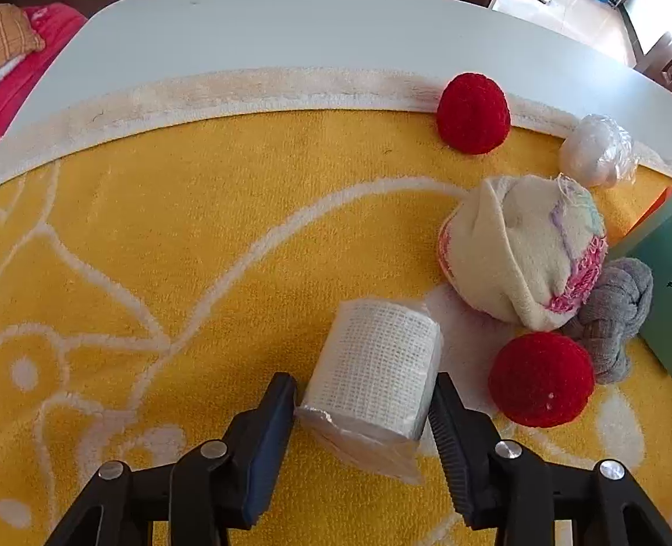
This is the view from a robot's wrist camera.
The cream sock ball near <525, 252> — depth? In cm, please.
roughly 11.1 centimeters
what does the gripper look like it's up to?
picking up the wrapped white roll
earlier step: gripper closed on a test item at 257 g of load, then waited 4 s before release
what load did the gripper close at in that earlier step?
it closed at a load of 257 g.
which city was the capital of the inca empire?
cusco was the capital of the inca empire.
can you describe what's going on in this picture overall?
a black two-fingered gripper is reaching over a yellow cloth with white line patterns, laid on a pale table. a white roll in clear wrapping sits between its fingers, and off to the right there are two red fuzzy balls, a cream cloth ball, a grey knot and a crumpled clear-white wad. part of a teal object shows at the right edge.
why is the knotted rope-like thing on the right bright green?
it's actually grey, not green
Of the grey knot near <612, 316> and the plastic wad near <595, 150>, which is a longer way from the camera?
the plastic wad
